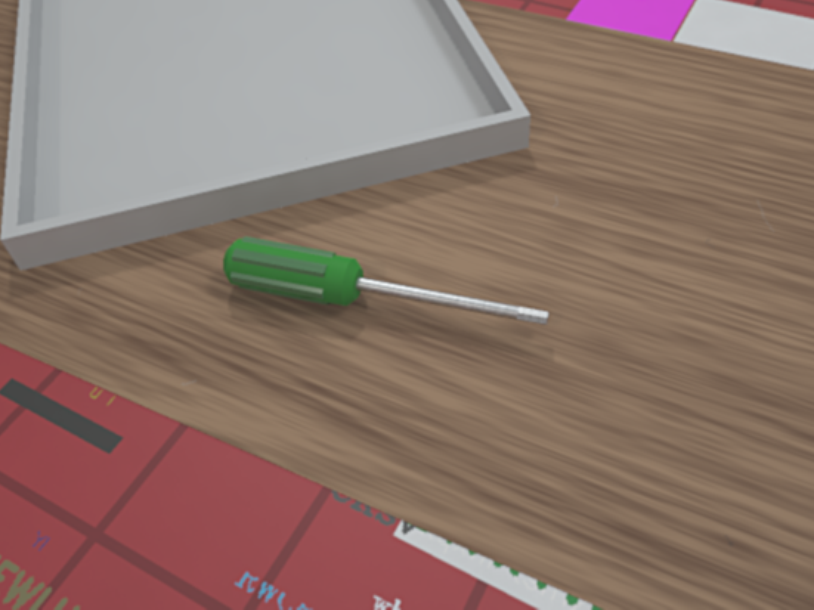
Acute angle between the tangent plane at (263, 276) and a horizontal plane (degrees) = 53
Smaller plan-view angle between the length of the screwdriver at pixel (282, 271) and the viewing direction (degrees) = 69
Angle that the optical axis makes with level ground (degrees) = 51
